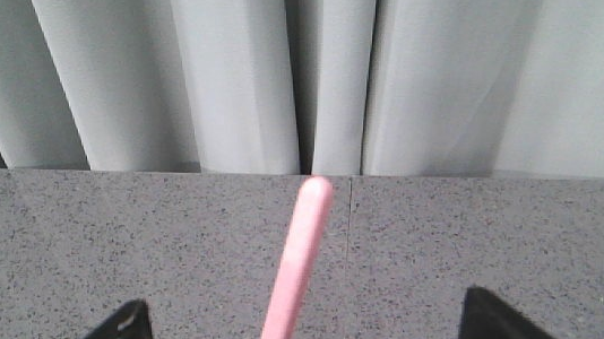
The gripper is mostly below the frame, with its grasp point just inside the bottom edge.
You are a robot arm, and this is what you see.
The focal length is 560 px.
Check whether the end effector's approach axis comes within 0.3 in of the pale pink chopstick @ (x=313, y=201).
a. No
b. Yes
a
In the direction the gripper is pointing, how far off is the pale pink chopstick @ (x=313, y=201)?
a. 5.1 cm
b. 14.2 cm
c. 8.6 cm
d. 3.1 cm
d
